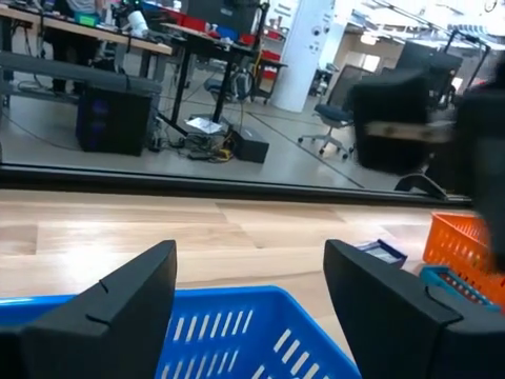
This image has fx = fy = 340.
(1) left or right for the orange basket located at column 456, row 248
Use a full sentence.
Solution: With respect to the fingers, the orange basket located at column 456, row 248 is located on the right.
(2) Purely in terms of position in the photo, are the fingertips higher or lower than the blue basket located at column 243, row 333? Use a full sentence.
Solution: In the photo, the fingertips appear higher than the blue basket located at column 243, row 333.
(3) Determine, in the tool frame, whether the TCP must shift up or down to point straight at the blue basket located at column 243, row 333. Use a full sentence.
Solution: To aim directly at the blue basket located at column 243, row 333, the end effector must shift, in its own frame, down.
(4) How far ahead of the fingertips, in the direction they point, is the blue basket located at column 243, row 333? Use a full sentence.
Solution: Projected onto the approach axis, the distance from the fingertips to the blue basket located at column 243, row 333 comes to 47 millimeters.
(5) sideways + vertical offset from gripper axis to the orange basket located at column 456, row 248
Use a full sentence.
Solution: In gripper coordinates, pointing the fingers straight at the orange basket located at column 456, row 248 calls for a shift of 233 millimeters right and 120 millimeters down.
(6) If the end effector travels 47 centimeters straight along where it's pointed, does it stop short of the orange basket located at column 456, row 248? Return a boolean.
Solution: False
